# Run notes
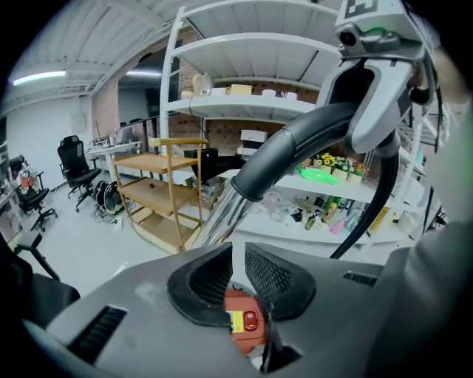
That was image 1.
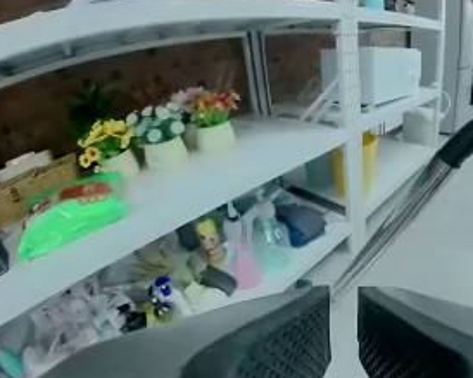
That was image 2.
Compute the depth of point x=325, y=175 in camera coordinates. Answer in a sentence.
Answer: Point x=325, y=175 lies at roughly 126.4 centimeters from the camera.
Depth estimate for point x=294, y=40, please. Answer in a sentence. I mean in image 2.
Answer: The camera is separated from point x=294, y=40 by 136.8 centimeters.
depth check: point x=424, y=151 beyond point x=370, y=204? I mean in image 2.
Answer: yes
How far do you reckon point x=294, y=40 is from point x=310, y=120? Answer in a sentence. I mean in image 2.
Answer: In the real scene, point x=294, y=40 and point x=310, y=120 are separated by 67.4 centimeters, point to point.
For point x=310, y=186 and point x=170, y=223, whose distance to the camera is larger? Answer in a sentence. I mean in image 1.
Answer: Comparing point x=310, y=186 with point x=170, y=223, the object at greater depth is point x=170, y=223.
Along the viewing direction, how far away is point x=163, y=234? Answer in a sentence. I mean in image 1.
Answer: The distance from the camera to point x=163, y=234 is 81.1 centimeters.
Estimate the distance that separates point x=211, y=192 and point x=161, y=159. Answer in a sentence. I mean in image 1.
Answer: As the crow flies, point x=211, y=192 to point x=161, y=159 is 45.3 centimeters.
